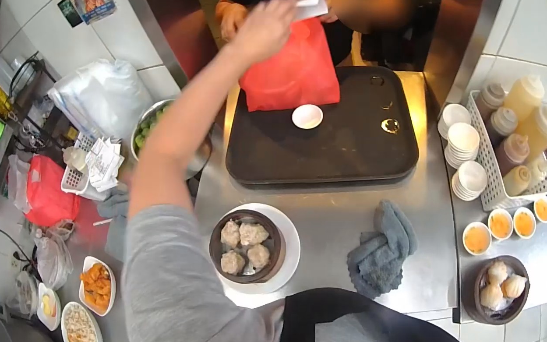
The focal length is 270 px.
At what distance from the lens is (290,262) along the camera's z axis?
1.696ft

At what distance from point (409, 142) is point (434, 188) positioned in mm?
125

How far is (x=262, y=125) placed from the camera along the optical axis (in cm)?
67.6

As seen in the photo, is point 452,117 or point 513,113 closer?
point 513,113

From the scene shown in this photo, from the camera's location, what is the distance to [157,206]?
0.764ft

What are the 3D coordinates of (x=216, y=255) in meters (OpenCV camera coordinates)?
(-0.114, 0.162, 0.497)

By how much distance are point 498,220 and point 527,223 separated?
0.088 metres

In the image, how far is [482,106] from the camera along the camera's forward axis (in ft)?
1.451

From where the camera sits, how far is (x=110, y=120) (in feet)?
1.991

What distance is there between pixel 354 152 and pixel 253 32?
35.1 cm

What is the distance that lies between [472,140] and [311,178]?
0.371m

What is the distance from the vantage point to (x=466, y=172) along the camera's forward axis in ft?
1.519

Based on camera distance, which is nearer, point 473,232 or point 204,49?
point 473,232

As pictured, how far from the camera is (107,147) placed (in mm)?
598

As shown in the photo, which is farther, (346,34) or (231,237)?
(346,34)

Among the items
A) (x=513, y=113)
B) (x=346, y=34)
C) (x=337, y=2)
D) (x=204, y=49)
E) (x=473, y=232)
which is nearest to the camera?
(x=513, y=113)

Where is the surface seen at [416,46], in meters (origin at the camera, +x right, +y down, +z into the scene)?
(0.970, -0.867, 1.536)

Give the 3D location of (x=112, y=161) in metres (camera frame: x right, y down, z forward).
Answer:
(-0.403, -0.018, 0.583)

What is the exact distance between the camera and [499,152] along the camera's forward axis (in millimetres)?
395

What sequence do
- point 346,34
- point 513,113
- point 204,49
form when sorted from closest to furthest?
point 513,113 → point 204,49 → point 346,34

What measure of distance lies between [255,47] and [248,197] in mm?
328

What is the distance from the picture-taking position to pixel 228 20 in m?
0.600

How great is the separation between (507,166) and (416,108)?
0.287m
